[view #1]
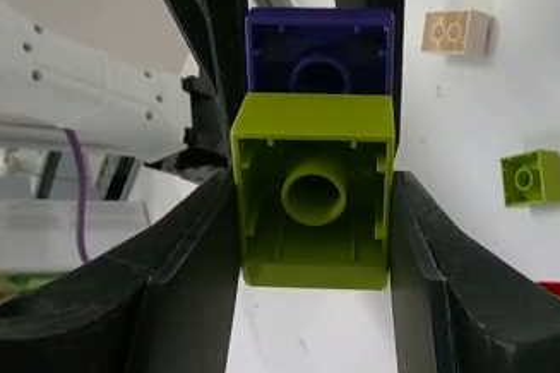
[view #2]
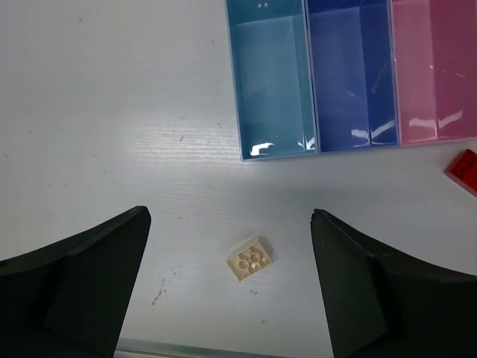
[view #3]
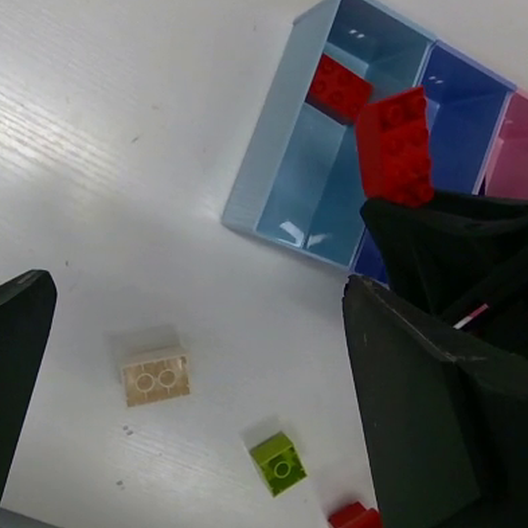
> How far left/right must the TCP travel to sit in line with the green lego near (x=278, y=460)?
From here, 0.056 metres right.
